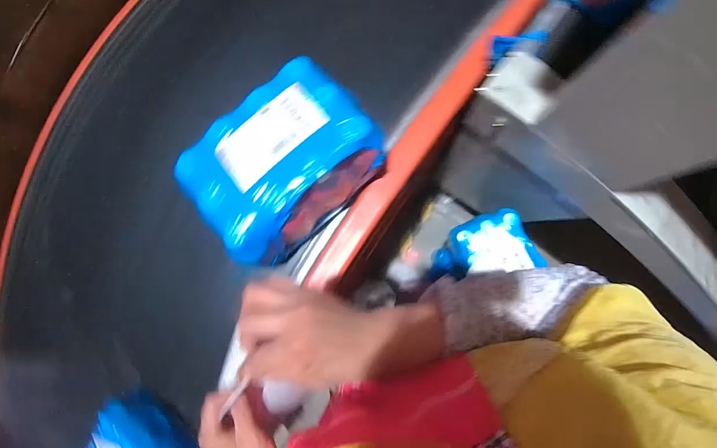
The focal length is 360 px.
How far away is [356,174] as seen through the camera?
0.458 metres

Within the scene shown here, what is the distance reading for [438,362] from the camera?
0.271 m

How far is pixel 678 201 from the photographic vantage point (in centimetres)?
49.3

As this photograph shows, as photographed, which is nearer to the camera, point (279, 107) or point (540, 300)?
point (540, 300)

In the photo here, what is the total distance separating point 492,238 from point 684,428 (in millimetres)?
679

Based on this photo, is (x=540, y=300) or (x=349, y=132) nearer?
(x=540, y=300)

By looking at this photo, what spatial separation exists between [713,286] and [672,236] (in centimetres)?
21.5

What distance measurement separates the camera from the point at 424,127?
551mm

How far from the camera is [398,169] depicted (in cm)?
55.1

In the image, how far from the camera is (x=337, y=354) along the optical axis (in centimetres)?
24.9

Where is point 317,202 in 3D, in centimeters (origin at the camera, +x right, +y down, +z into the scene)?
(-5.3, -2.8, 45.2)

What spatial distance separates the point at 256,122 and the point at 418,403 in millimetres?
365

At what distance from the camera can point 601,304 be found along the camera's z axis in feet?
0.706

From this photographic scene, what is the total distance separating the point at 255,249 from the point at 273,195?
2.94 inches

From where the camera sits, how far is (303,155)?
40.9cm

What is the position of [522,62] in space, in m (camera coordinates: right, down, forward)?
(0.283, -0.303, 0.548)

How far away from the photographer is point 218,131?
16.99 inches

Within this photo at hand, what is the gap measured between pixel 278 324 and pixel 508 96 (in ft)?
1.687

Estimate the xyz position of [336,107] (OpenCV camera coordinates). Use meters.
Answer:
(-0.030, -0.143, 0.425)

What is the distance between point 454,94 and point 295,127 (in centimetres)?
28.9
